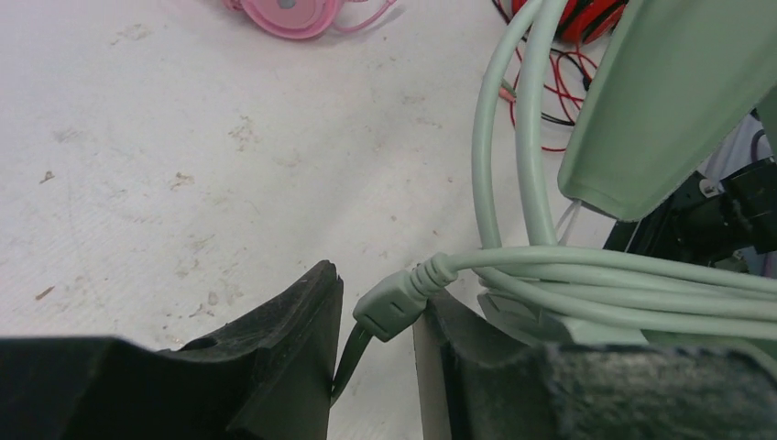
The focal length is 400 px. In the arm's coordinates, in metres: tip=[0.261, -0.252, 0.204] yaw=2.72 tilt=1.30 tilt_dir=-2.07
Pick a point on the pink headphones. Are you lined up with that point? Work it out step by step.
Pink headphones: pixel (298, 23)
Going straight down, the gripper lands at: (315, 335)
Error right in the image ≈ -0.045 m
Error up in the image ≈ 0.289 m
Image right, in the arm's axes = (cos(yaw), sin(yaw)) = (cos(2.72), sin(2.72)) = (-0.912, 0.409)
Image up, in the arm's axes = (-sin(yaw), cos(yaw)) = (-0.409, -0.912)
Move = error right × image right + error up × image up = -0.045 × (-0.912, 0.409) + 0.289 × (-0.409, -0.912) = (-0.077, -0.282) m
Target = tip + move = (0.261, -0.252) + (-0.077, -0.282) = (0.184, -0.534) m
Length of the move = √((-0.077)² + (-0.282)²) = 0.292 m
Lined up (within 0.02 m)? 0.292 ≥ 0.02, so no
